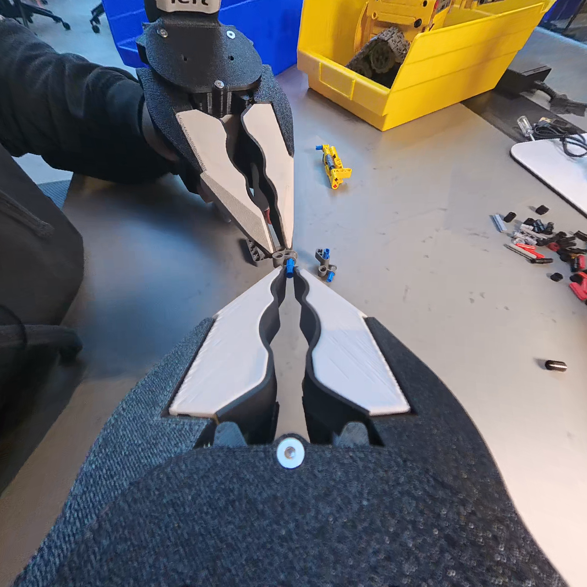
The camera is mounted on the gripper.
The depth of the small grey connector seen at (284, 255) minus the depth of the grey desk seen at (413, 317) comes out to -4.2 cm.
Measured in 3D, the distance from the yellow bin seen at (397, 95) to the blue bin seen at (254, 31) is 24.5 cm.
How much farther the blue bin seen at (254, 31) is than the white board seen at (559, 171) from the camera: 7.3 cm.
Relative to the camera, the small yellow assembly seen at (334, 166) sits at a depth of 28.9 cm.
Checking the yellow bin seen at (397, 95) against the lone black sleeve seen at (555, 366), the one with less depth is the lone black sleeve.
